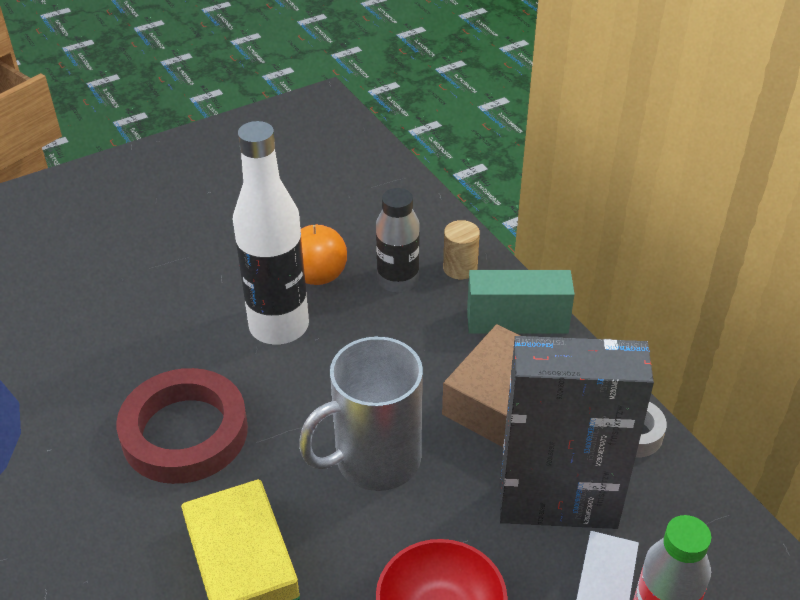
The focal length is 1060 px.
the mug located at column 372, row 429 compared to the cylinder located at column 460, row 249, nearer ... the mug
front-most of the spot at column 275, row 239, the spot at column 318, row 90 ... the spot at column 275, row 239
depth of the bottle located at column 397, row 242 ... 1043 mm
